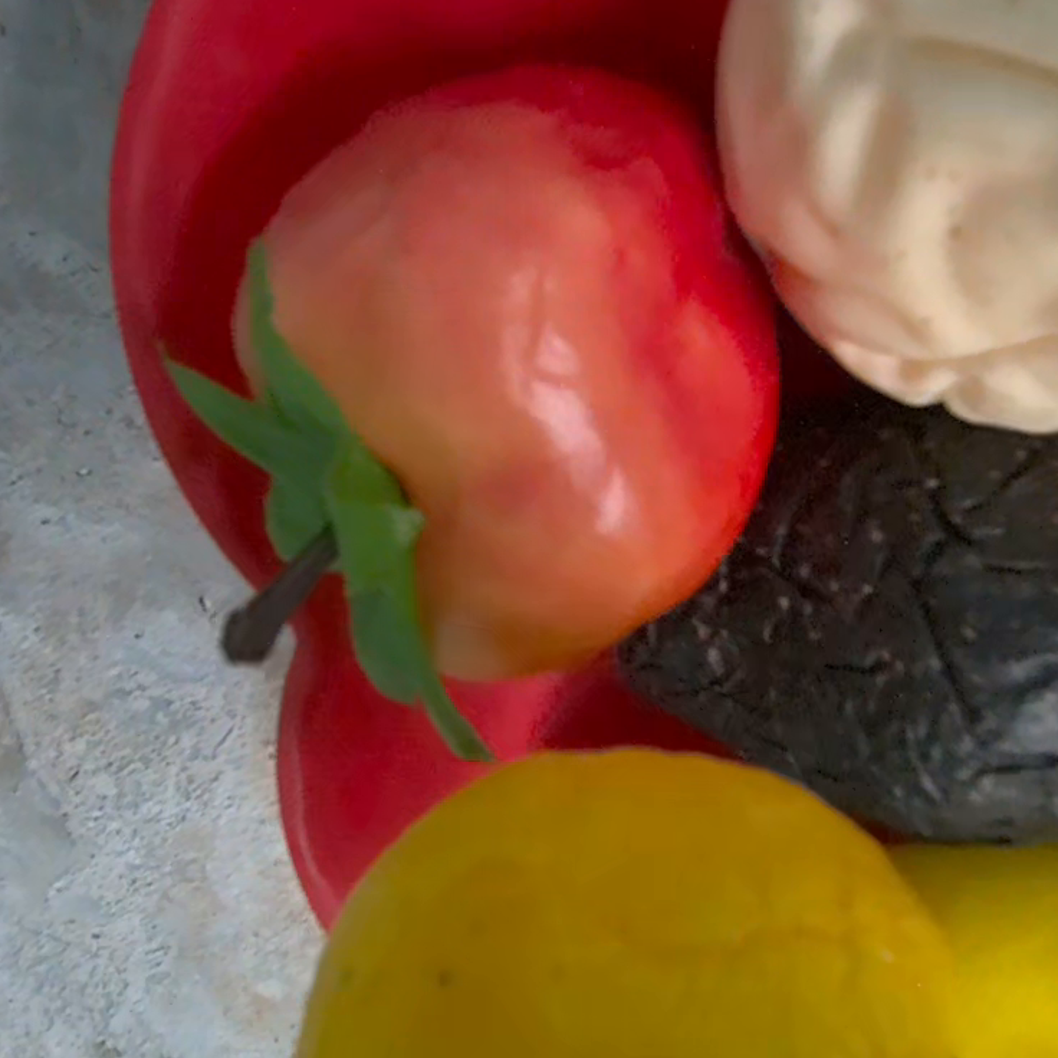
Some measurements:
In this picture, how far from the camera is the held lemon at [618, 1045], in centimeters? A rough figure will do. 6 centimeters
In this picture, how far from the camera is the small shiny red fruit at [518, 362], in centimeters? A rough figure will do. 9 centimeters
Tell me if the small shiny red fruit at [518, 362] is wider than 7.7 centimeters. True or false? false
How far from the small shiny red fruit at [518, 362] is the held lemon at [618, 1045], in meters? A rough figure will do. 0.05 meters
